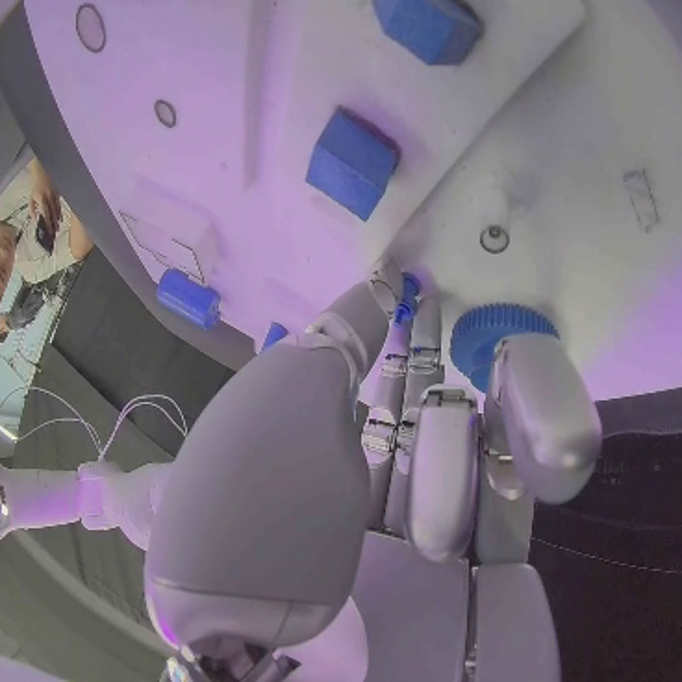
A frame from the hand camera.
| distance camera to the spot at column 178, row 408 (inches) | 39.5 |
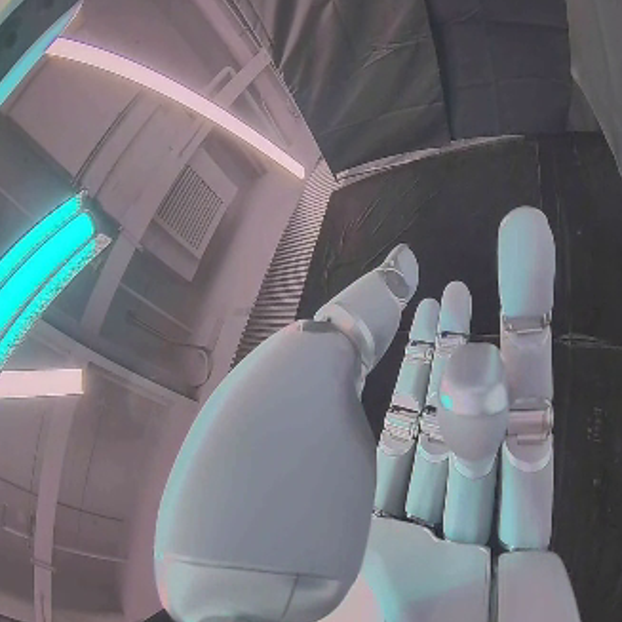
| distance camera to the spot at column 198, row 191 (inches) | 71.0 |
